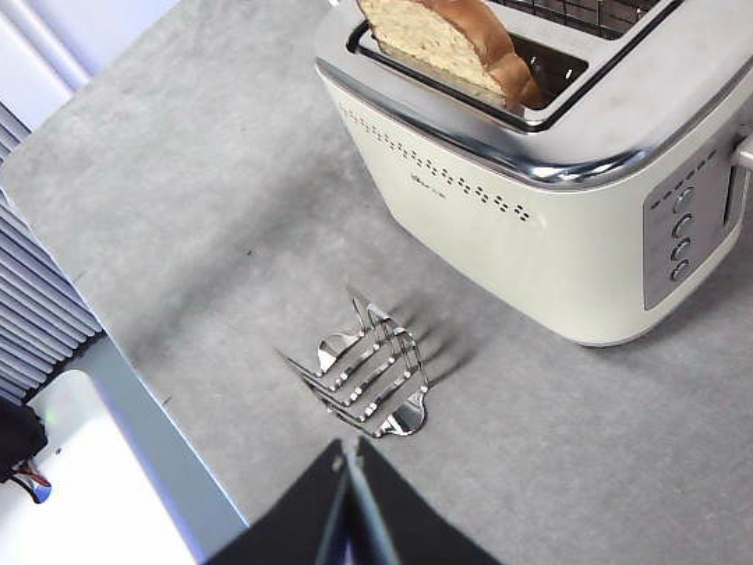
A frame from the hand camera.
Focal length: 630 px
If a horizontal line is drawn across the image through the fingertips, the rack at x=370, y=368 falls above it.
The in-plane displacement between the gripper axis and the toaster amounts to 0.095 m right and 0.038 m up.
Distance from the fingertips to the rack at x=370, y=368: 0.362 m.
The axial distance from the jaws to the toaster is 0.188 m.
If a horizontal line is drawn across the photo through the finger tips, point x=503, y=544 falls below it.
